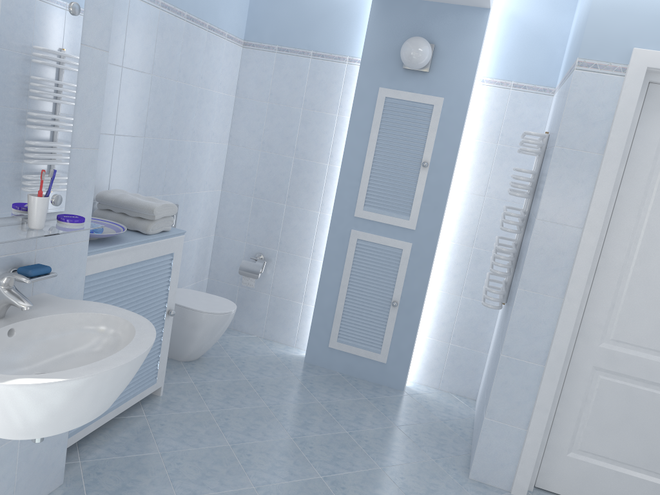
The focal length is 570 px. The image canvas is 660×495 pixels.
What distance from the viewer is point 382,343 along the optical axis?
12.2ft

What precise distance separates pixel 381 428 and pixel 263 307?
4.47 feet

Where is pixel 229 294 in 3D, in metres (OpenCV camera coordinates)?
(-0.74, 0.35, 4.23)

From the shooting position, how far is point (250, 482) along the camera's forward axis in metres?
2.50

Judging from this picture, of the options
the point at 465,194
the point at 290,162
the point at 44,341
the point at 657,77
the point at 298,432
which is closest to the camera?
the point at 44,341

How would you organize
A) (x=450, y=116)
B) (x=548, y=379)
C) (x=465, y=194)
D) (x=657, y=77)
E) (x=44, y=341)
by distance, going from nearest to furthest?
(x=44, y=341) < (x=657, y=77) < (x=548, y=379) < (x=450, y=116) < (x=465, y=194)

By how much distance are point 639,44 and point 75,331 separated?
96.8 inches

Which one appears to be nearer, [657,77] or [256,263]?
[657,77]

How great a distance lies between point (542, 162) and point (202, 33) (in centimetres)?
210

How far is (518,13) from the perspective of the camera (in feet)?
11.2

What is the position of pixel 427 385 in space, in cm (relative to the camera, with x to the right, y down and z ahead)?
(66, 94, 389)

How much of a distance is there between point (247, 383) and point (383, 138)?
171 centimetres

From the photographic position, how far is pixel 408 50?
324cm

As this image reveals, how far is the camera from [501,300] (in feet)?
9.54

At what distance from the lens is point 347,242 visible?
371cm

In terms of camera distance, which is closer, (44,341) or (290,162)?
(44,341)

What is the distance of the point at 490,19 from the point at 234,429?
279 cm

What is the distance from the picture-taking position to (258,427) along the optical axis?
2968 mm

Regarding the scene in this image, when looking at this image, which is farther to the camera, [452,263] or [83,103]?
[452,263]

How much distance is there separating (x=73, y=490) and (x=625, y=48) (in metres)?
2.89

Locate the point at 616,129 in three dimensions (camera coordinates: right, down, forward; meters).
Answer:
(1.23, -0.50, 2.45)

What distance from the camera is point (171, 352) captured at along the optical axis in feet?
11.7

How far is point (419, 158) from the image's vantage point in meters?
3.50
